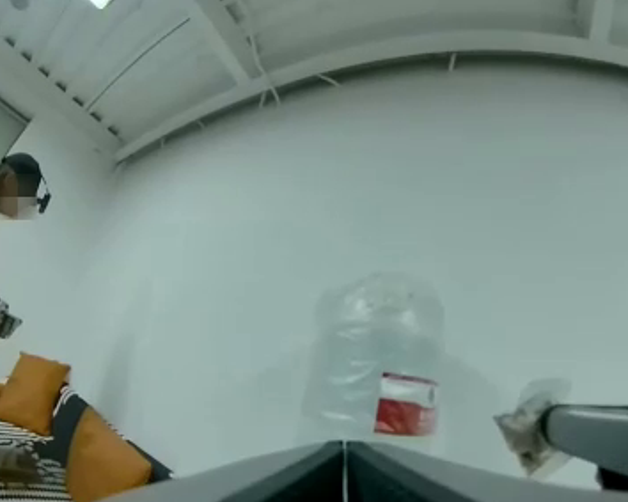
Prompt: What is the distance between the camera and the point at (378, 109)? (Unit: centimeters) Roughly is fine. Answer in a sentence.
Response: Seen from the camera, the point at (378, 109) lies at a depth of 126 cm.

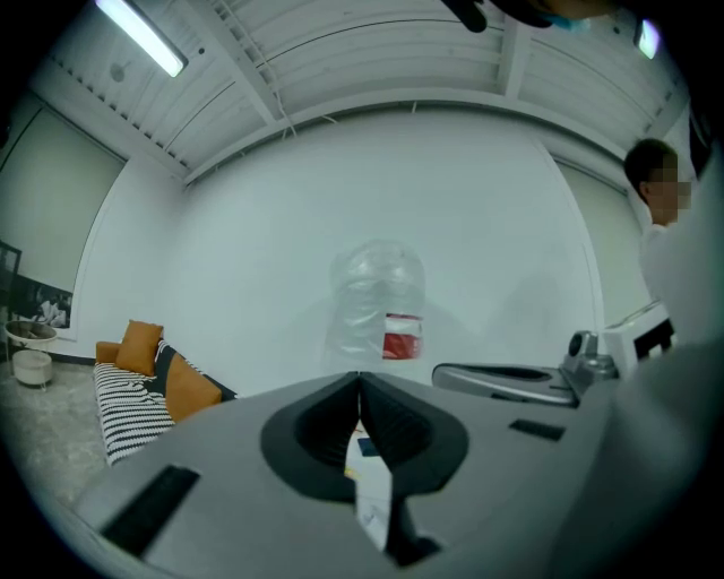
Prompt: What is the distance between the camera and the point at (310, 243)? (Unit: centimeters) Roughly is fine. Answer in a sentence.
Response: Seen from the camera, the point at (310, 243) lies at a depth of 82 cm.

